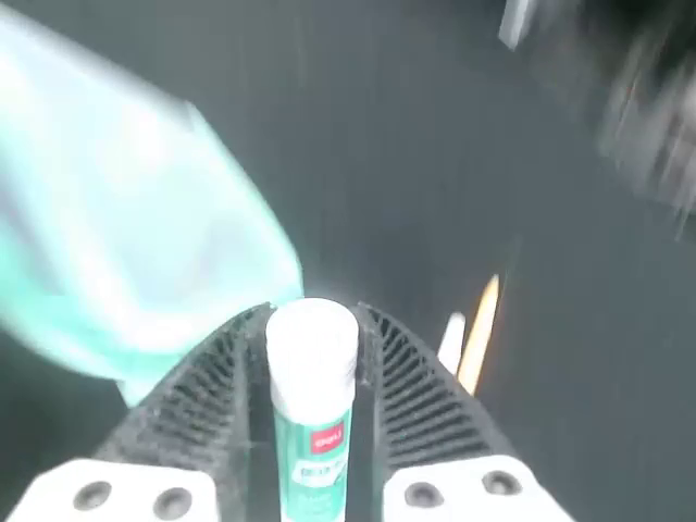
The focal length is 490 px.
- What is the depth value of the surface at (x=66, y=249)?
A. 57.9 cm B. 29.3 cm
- B. 29.3 cm
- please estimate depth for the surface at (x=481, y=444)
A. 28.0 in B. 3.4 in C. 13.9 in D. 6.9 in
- B. 3.4 in
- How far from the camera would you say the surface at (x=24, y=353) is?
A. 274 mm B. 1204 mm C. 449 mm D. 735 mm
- A. 274 mm
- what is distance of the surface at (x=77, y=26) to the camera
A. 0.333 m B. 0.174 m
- A. 0.333 m
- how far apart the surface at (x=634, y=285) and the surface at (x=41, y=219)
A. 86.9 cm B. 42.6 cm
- B. 42.6 cm
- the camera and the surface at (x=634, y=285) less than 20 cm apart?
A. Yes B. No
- B. No
